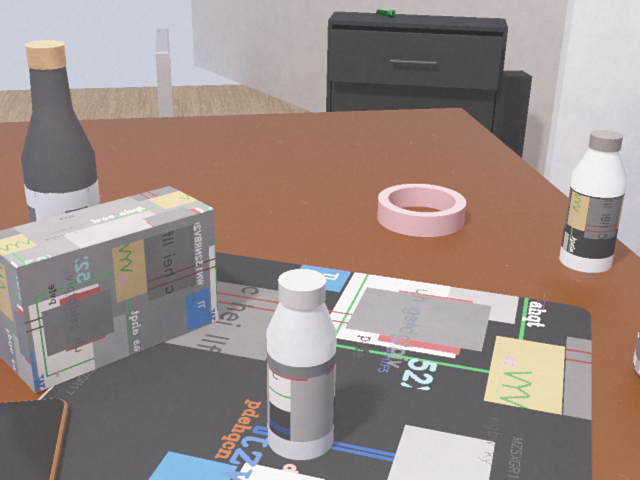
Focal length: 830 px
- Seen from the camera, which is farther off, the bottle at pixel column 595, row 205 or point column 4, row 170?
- Point column 4, row 170.
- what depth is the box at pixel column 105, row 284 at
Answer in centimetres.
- 62.8 cm.
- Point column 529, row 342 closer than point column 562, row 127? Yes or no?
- Yes.
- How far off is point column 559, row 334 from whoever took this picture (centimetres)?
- 70.9 cm.
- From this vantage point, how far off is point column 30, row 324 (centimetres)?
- 59.6 cm.
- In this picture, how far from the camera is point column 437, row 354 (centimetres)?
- 67.7 cm.
